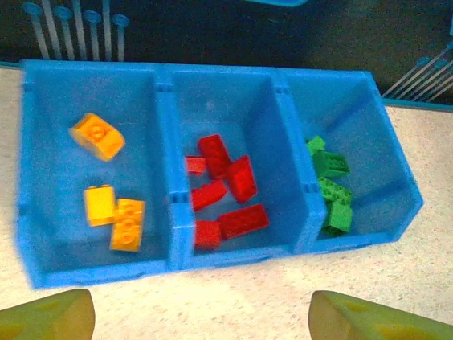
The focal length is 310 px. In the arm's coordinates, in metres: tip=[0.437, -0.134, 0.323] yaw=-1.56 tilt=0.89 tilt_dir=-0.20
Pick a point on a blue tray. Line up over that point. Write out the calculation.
Blue tray: at (99, 273)
Spot straight below the gripper: (137, 316)
Gap right in the picture ≈ -0.047 m
Gap up in the picture ≈ 0.043 m
Picture right, in the arm's axes = (cos(yaw), sin(yaw)) = (cos(-1.56), sin(-1.56)) = (0.011, -1.000)
Picture up, in the arm's axes = (-sin(yaw), cos(yaw)) = (1.000, 0.011)
Move = gap right × picture right + gap up × picture up = -0.047 × (0.011, -1.000) + 0.043 × (1.000, 0.011) = (0.042, 0.047) m
Target = tip + move = (0.437, -0.134) + (0.042, 0.047) = (0.479, -0.087) m
Length of the move = √(0.042² + 0.047²) = 0.063 m
Lined up to begin with (within 0.02 m)? 0.063 ≥ 0.02, so no
